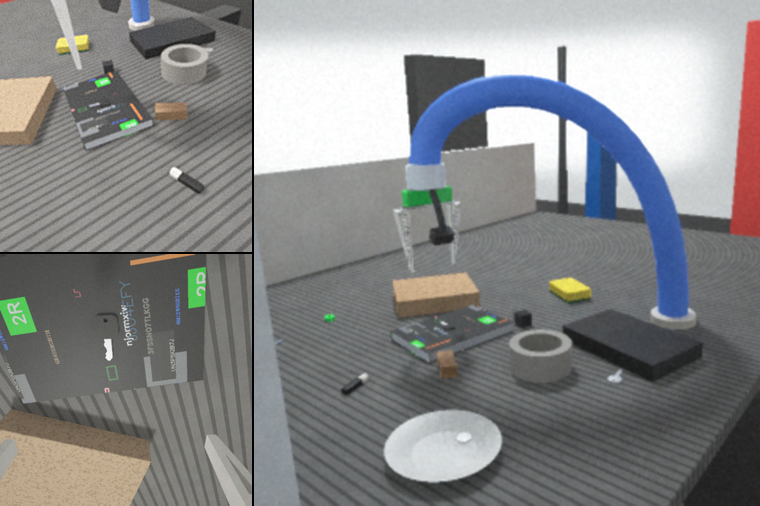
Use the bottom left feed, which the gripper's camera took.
<question>Tell me how far into the scene the box near (68, 463) sits, measured from the camera.</question>
<answer>23.9 centimetres</answer>
<question>What's the depth of the key near (106, 331) in this frame?</question>
<answer>18.3 centimetres</answer>
<question>Next, the distance between the book near (65, 306) and the box near (68, 463).</question>
<answer>18.2 centimetres</answer>
<question>Between point (14, 458) and the book near (65, 306), which is further from where the shot was taken?</question>
<answer>point (14, 458)</answer>
